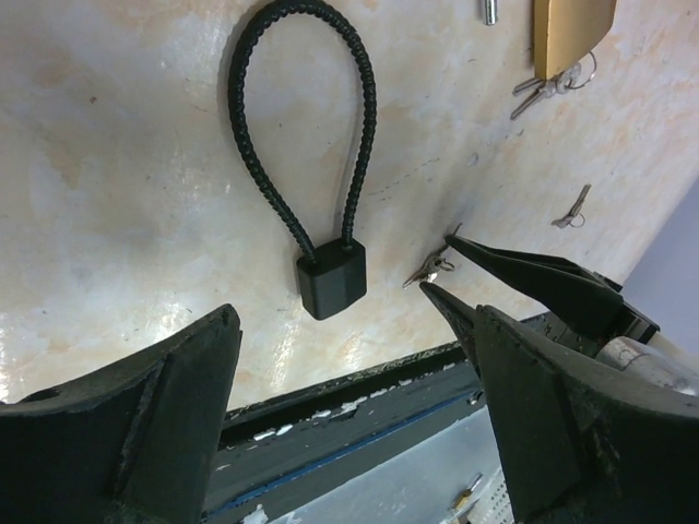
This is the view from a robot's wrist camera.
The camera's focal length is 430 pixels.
Q: What's the spatial distance between point 1,202 and point 626,223, in centimeters? No need to be exact. Digits only.
A: 60
Q: How far away does point 295,455 sit from the point where this was shot, in centimeters? No need to be exact. Digits only.
A: 32
Q: In this image, which is closer: point 671,191 or point 411,266?
A: point 411,266
